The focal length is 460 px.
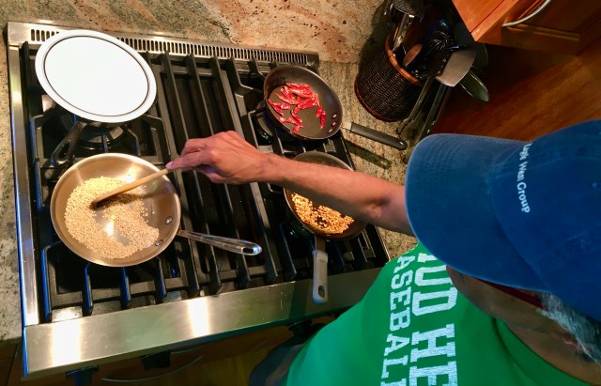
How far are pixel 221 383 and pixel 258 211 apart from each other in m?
0.92

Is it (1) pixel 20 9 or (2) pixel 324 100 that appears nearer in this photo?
(1) pixel 20 9

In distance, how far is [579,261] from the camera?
511 millimetres

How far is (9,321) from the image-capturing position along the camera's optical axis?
0.94 metres

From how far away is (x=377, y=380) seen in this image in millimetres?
747

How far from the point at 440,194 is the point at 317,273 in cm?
50

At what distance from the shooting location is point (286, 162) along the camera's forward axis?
1029 mm

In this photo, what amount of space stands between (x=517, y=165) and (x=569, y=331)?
0.21 meters

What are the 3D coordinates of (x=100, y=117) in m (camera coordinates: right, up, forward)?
(-0.44, 0.16, 1.00)

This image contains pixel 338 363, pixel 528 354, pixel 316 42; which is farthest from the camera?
pixel 316 42

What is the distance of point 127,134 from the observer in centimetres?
114

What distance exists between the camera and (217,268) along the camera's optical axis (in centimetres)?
107

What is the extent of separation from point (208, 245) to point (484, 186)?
651mm

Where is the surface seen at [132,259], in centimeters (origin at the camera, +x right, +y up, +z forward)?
(-36, -14, 99)

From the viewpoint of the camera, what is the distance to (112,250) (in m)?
0.99

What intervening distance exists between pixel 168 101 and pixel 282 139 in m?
0.32

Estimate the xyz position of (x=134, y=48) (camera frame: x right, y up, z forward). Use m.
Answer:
(-0.45, 0.39, 1.25)

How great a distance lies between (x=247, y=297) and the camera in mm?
1102

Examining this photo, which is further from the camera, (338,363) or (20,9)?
(20,9)

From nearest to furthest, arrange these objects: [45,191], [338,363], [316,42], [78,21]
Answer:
[338,363] < [45,191] < [78,21] < [316,42]

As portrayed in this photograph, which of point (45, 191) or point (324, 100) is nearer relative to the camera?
point (45, 191)

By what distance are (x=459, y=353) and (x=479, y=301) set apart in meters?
0.09

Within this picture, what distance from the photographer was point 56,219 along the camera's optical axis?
0.95 meters
